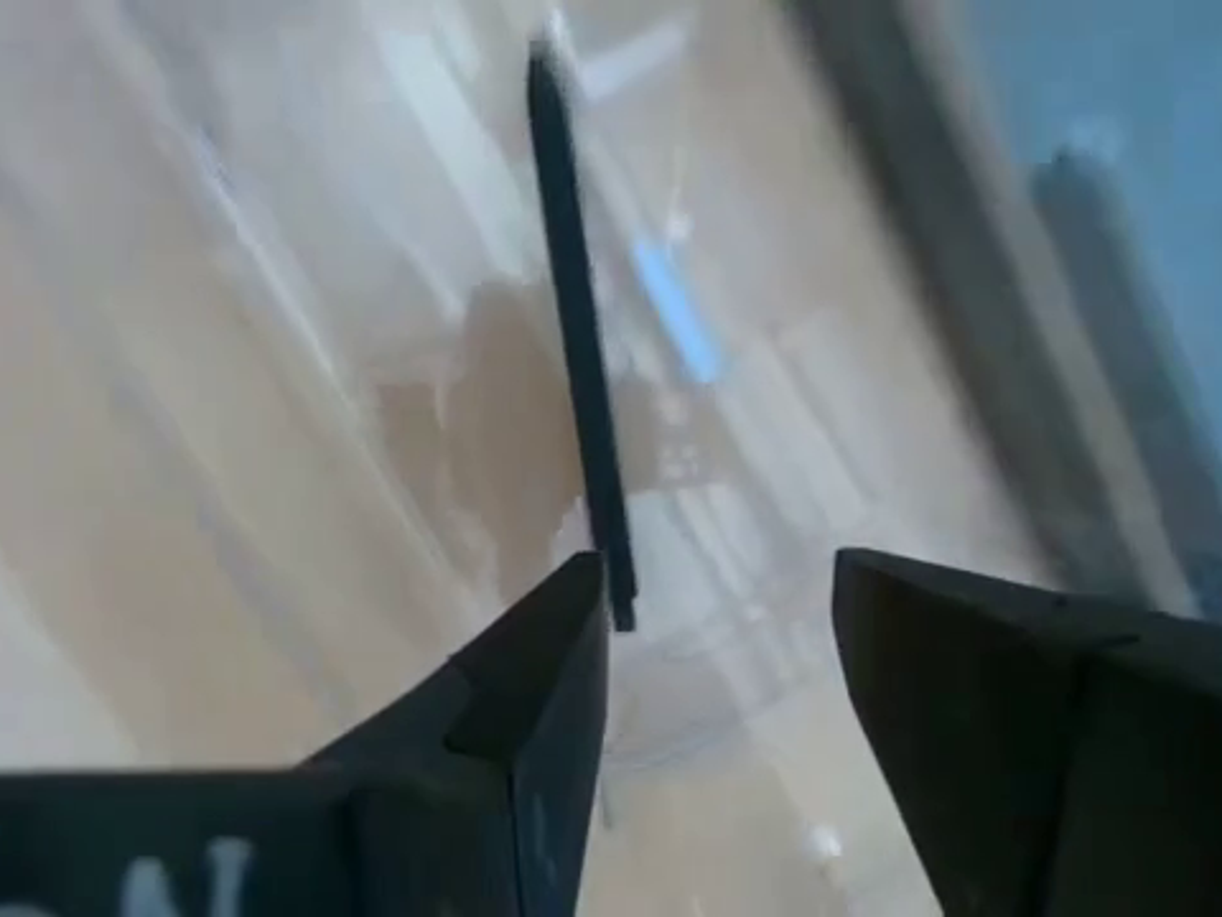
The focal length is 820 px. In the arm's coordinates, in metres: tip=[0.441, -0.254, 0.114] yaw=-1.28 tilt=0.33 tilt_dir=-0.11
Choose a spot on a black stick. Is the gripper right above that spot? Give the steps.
Black stick: at (576, 332)
Going straight down, the gripper lands at: (627, 492)
Error right in the image ≈ -0.014 m
Error up in the image ≈ 0.044 m
Image right, in the arm's axes = (cos(yaw), sin(yaw)) = (cos(-1.28), sin(-1.28)) = (0.287, -0.958)
Image up, in the arm's axes = (-sin(yaw), cos(yaw)) = (0.958, 0.287)
Move = error right × image right + error up × image up = -0.014 × (0.287, -0.958) + 0.044 × (0.958, 0.287) = (0.038, 0.026) m
Goal = tip + move = (0.441, -0.254) + (0.038, 0.026) = (0.479, -0.228) m
Length of the move = √(0.038² + 0.026²) = 0.046 m
Lined up (within 0.02 m)? 0.046 ≥ 0.02, so no
